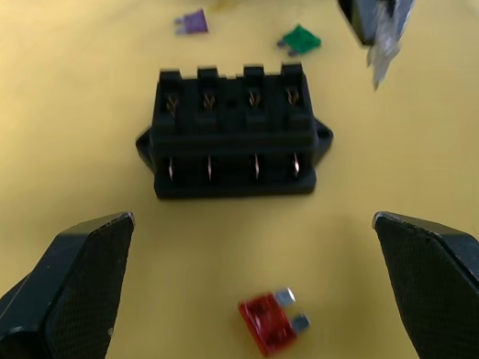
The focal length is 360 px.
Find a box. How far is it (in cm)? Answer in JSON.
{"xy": [236, 139], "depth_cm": 13.1}
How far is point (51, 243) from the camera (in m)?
0.072
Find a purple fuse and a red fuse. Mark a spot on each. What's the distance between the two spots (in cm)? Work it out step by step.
Purple fuse: pixel (193, 21), depth ≈ 20.6 cm
Red fuse: pixel (271, 322), depth ≈ 11.1 cm
Gap in the image plane ≈ 14.1 cm
Depth gap = 20.6 - 11.1 = 9.5 cm
Straight-line distance = √(gap in the image plane² + depth gap²) = √(14.1² + 9.5²) = 17.0 cm
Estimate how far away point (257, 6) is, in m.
0.212
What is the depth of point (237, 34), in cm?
20.1
